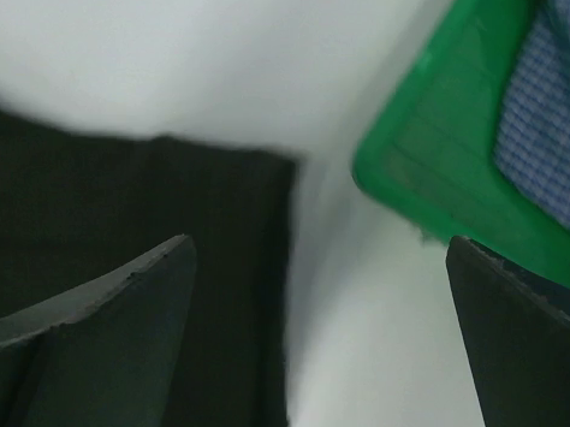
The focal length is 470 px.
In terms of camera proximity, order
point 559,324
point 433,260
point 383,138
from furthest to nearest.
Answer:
point 433,260 → point 383,138 → point 559,324

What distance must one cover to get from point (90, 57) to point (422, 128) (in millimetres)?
205

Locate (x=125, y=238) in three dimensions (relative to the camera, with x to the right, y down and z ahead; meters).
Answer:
(-0.088, 0.014, 0.268)

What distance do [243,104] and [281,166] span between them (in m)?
0.045

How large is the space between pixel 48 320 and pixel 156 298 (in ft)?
0.116

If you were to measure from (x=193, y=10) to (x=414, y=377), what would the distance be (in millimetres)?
259

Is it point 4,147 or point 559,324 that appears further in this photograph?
point 4,147

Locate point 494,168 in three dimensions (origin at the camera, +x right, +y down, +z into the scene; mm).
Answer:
(132, -28, 285)

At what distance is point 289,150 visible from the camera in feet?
0.929

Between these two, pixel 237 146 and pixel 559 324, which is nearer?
pixel 559 324

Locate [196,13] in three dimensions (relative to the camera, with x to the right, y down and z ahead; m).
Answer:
(-0.055, -0.124, 0.291)

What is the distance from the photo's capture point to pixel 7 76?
281 millimetres

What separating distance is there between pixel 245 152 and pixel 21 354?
0.716ft

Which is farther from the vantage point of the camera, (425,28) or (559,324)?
(425,28)

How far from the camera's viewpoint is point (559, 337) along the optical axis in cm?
7.8

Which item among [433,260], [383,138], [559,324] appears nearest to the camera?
[559,324]

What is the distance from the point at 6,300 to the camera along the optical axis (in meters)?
0.263

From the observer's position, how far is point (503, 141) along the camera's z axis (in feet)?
0.916

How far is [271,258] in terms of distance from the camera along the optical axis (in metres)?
0.274

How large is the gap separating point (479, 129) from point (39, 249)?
267 mm

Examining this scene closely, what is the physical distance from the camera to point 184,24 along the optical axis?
0.289m

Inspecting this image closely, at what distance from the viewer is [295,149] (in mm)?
284

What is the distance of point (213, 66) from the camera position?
287 mm
